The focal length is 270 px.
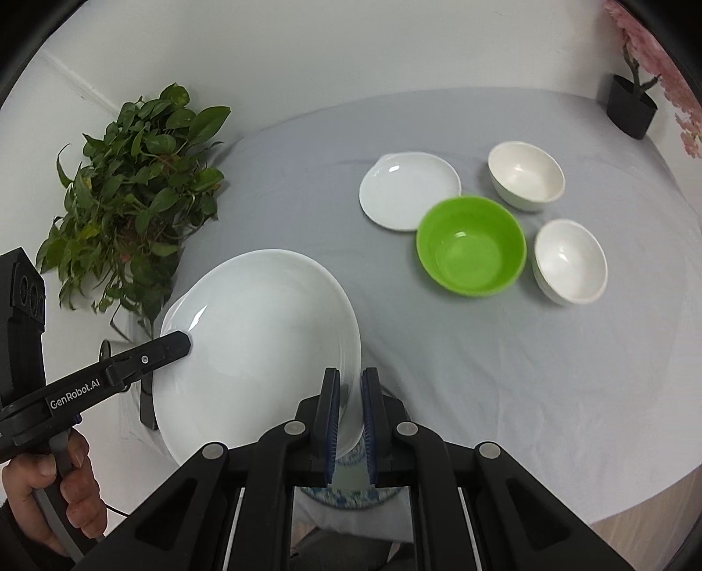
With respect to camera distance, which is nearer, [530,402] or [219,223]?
[530,402]

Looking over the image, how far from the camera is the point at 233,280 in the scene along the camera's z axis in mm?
173

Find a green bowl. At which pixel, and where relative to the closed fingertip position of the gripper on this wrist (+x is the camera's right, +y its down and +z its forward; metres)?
[472, 244], offset (0.157, -0.112, 0.189)

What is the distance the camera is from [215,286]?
172mm

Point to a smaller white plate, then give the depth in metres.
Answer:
(410,191), 0.370 metres

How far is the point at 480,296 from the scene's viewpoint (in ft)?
0.996

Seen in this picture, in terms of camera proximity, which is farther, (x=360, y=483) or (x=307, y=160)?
(x=307, y=160)

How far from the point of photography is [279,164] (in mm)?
488

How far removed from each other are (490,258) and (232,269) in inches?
11.60

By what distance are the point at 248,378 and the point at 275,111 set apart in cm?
61.9

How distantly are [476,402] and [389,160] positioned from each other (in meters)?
0.379

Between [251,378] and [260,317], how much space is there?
0.143 ft

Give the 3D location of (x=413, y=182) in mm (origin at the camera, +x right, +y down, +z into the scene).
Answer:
(96, -181, 372)

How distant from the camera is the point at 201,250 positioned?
20.03 inches

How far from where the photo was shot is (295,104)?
19.34 inches

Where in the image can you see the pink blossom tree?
(671,66)

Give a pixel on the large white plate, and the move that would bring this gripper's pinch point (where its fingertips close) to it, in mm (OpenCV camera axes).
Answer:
(259, 343), offset (-64, -9, 49)

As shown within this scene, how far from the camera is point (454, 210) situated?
307mm

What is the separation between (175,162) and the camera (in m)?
0.455

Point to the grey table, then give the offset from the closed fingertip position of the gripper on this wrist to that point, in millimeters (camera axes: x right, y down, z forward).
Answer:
(483, 374), offset (156, 47, 153)

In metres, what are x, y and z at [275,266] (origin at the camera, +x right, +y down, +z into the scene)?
(-0.049, -0.024, 0.171)
